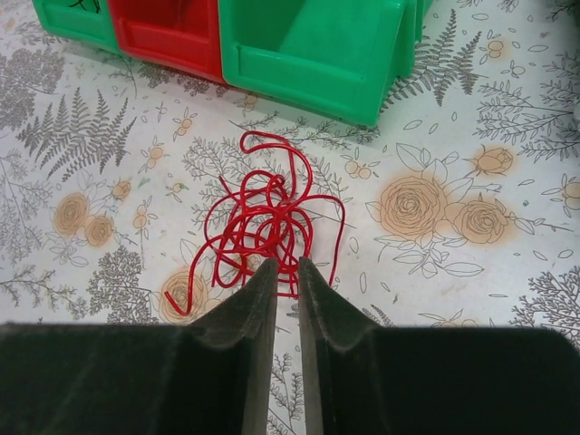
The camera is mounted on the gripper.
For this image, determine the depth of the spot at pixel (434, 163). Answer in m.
Roughly 0.227 m.
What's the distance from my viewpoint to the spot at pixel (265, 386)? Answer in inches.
Approximately 3.8 in.
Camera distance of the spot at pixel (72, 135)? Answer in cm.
34.6 cm from the camera.
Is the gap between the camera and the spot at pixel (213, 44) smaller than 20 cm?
no
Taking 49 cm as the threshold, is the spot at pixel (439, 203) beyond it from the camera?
no
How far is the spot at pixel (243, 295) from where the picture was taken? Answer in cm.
I'd estimate 10.0 cm.
